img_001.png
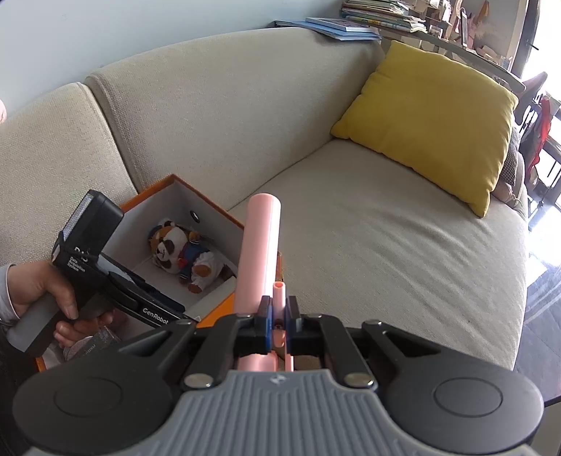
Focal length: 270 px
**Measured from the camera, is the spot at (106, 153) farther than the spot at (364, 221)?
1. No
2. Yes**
1

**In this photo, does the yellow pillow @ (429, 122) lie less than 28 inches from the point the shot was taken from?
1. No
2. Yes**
2

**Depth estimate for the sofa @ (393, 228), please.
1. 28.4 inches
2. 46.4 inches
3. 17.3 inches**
3

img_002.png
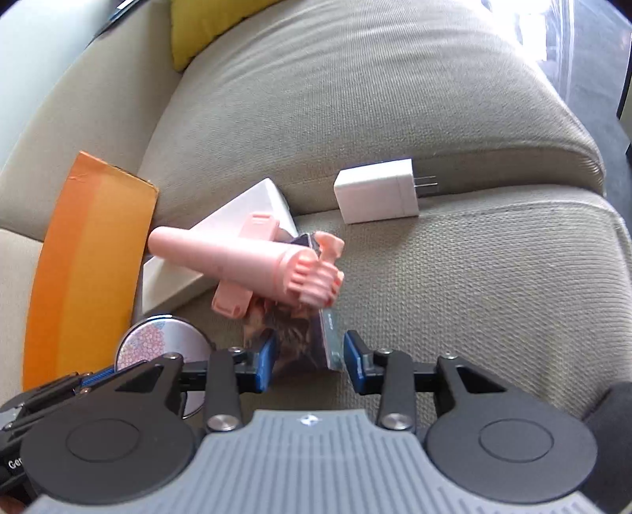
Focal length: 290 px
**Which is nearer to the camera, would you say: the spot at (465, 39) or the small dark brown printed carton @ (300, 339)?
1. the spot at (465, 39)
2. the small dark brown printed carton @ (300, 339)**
2

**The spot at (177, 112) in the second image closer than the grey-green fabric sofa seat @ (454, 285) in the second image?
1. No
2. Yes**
1

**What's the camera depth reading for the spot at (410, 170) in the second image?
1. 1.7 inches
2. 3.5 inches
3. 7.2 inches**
3

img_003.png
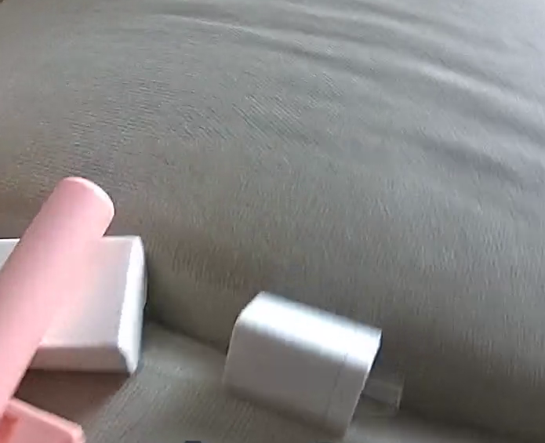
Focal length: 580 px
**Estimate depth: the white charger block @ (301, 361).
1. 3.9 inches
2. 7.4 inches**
2

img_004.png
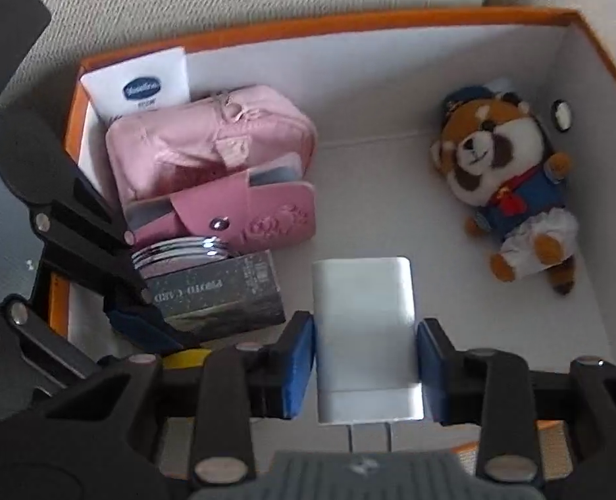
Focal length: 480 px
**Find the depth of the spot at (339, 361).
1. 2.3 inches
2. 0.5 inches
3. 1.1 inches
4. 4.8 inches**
4

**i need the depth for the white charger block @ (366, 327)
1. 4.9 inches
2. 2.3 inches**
1

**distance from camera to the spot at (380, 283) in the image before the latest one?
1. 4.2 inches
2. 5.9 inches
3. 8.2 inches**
3

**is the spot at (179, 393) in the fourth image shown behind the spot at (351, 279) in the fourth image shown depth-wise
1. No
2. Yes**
1

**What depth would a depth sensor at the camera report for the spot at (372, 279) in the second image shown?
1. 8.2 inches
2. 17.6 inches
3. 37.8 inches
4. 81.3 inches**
1

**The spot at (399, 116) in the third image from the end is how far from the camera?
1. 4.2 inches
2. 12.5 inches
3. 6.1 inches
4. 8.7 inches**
4

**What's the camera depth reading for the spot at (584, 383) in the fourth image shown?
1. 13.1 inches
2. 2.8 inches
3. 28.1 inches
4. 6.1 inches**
2

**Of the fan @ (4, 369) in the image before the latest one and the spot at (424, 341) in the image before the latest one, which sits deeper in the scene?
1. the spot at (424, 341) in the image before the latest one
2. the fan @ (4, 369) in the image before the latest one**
1

